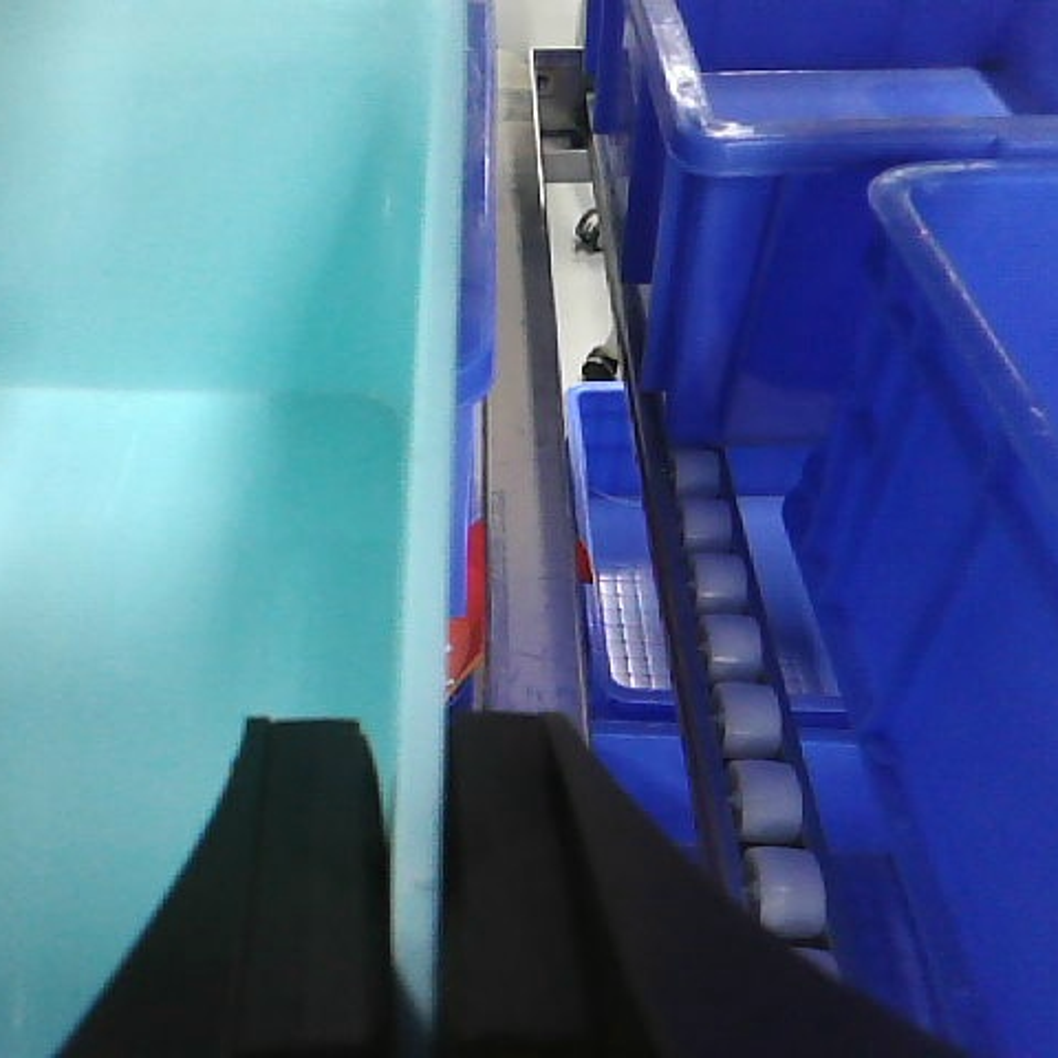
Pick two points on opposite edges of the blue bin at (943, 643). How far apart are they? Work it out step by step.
Real size ≈ 27.9 cm
Endpoints: (943, 164), (943, 1001)
Size in pixels = 1001 − 164 = 837 px
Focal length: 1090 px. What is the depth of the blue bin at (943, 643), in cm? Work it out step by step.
Depth = focal length × real size ÷ size in pixels = 1090 × 27.9 ÷ 837 = 36.3 cm
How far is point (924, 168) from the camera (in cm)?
39.0
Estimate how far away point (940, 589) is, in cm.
34.8
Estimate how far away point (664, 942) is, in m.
0.075
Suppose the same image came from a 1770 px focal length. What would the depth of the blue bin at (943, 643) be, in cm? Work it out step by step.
Depth = focal length × real size ÷ size in pixels = 1770 × 27.9 ÷ 837 = 59.0 cm
